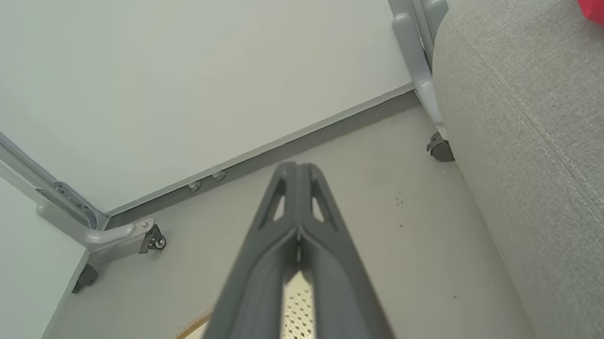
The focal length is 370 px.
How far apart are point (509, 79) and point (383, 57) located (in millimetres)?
508

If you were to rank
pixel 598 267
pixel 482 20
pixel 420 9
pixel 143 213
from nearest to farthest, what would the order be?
pixel 598 267
pixel 482 20
pixel 420 9
pixel 143 213

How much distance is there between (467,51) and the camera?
41.8 cm

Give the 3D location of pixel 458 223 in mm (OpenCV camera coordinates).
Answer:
(275, 95, 659)

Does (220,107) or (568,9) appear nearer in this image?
(568,9)

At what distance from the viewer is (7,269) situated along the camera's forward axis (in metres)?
0.799

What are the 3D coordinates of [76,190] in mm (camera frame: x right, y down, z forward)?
(-668, 61, 1060)

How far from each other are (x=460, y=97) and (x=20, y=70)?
0.929 metres

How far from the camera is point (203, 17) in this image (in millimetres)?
755

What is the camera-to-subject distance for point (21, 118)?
898 millimetres

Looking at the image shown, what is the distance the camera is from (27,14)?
73.6 cm

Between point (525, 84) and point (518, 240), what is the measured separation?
13.4 centimetres

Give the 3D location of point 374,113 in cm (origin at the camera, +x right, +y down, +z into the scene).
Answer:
(19.0, -14.7, 98.4)

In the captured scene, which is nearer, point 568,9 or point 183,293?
point 568,9

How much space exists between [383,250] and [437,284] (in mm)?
117

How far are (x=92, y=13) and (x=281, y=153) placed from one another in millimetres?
556

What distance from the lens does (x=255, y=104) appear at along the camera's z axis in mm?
887

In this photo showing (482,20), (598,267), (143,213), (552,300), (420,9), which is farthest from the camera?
(143,213)

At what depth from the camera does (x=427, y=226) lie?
0.685m

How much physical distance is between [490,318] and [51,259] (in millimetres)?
983

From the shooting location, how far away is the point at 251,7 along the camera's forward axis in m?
0.744

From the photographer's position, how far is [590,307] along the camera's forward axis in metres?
0.234

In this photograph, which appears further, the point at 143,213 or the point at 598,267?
the point at 143,213
